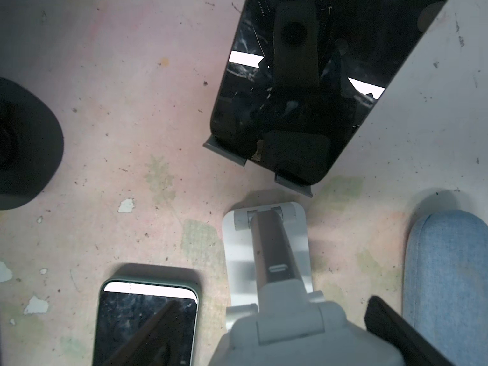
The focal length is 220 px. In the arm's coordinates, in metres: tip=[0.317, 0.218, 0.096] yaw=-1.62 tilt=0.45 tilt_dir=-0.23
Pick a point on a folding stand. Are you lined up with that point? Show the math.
Folding stand: at (238, 257)
Where the gripper would land: (268, 309)
Offset right in the picture ≈ -0.016 m
Offset up in the picture ≈ -0.004 m
Picture right, in the arm's axes = (cos(yaw), sin(yaw)) = (cos(-1.62), sin(-1.62)) = (-0.049, -0.999)
Picture up, in the arm's axes = (-sin(yaw), cos(yaw)) = (0.999, -0.049)
Move = offset right × picture right + offset up × picture up = -0.016 × (-0.049, -0.999) + (-0.004) × (0.999, -0.049) = (-0.003, 0.016) m
Goal = tip + move = (0.317, 0.218) + (-0.003, 0.016) = (0.314, 0.234) m
Length of the move = √((-0.003)² + 0.016²) = 0.016 m
Lined up (within 0.02 m)? 0.016 < 0.02, so yes
